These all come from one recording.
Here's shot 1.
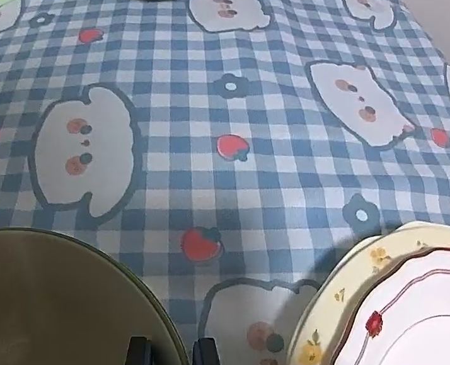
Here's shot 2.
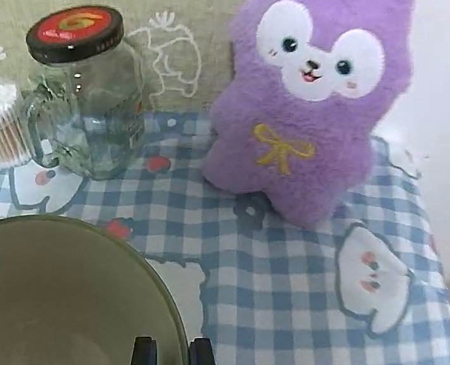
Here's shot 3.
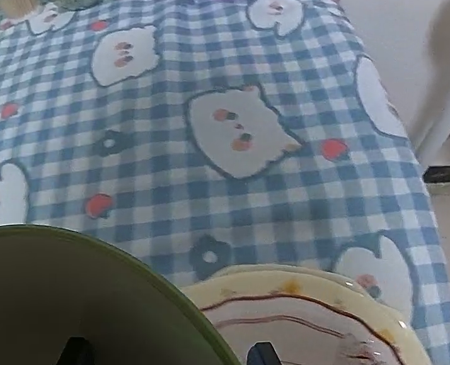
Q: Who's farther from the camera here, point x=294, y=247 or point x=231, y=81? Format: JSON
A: {"estimate": "point x=231, y=81"}
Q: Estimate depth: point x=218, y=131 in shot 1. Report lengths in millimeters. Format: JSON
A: {"estimate_mm": 276}
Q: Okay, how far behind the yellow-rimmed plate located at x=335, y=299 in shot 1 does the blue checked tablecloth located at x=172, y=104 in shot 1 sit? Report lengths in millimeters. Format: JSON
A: {"estimate_mm": 114}
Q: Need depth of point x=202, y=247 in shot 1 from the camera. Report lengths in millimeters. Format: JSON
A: {"estimate_mm": 225}
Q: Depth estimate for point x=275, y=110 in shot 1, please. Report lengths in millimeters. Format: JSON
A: {"estimate_mm": 294}
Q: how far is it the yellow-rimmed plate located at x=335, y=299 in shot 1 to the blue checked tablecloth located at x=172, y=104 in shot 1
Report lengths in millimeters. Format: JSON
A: {"estimate_mm": 185}
